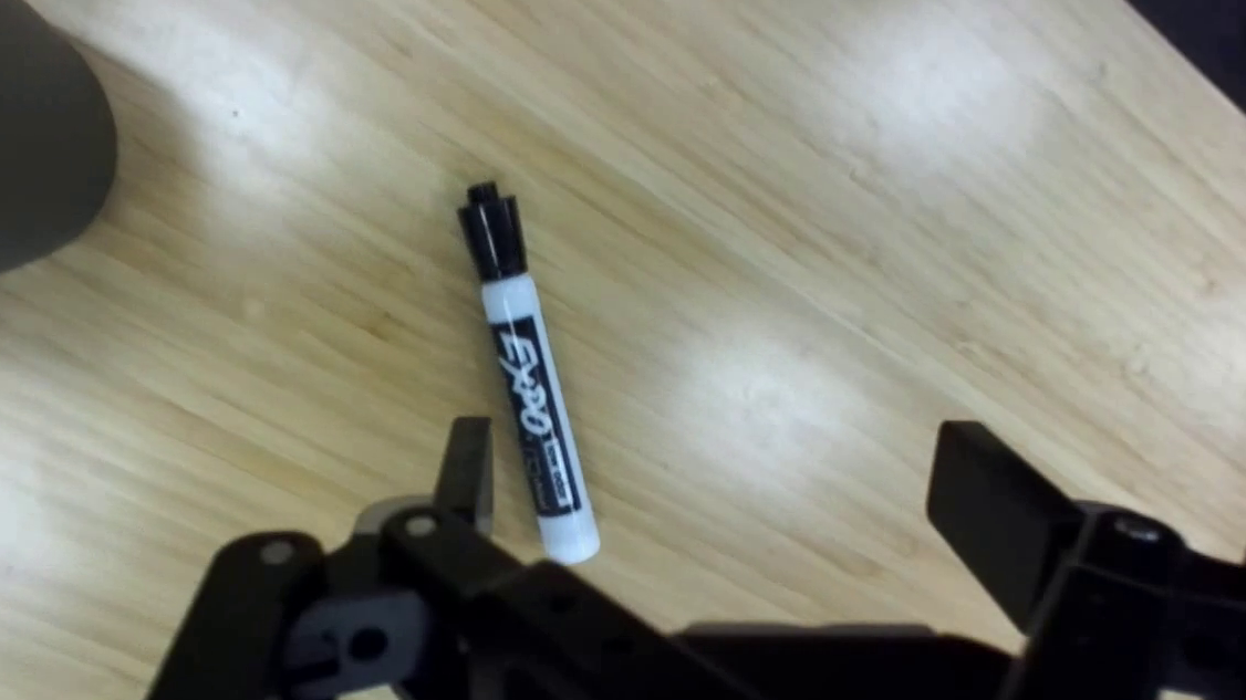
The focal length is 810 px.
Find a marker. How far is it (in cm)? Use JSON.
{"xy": [536, 400], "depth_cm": 24.2}
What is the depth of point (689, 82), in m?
0.256
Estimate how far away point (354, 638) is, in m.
0.113
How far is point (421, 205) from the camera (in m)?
0.245
